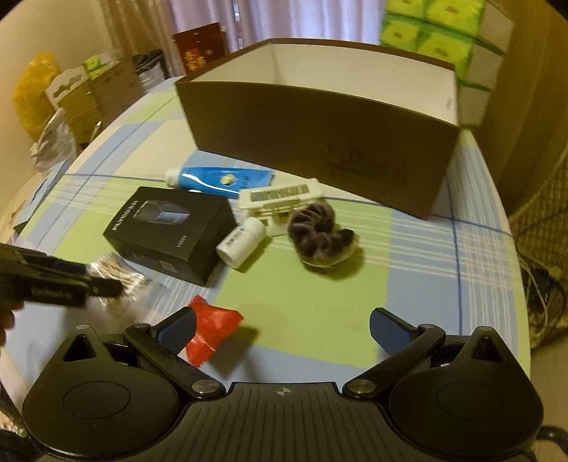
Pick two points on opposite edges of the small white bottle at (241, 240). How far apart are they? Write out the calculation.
Real size ≈ 2.7 cm
Edge pixels: (232, 231), (253, 252)
Size in pixels = √((253 − 232)² + (252 − 231)²) = 30 px
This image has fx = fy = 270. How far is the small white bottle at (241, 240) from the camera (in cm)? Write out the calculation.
Distance from the camera = focal length × real size ÷ size in pixels = 270 × 2.7 ÷ 30 = 24.3 cm
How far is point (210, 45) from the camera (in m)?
0.41
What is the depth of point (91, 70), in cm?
94.6
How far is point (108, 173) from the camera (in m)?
0.39
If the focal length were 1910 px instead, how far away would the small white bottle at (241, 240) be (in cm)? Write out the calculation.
Distance from the camera = focal length × real size ÷ size in pixels = 1910 × 2.7 ÷ 30 = 171.9 cm
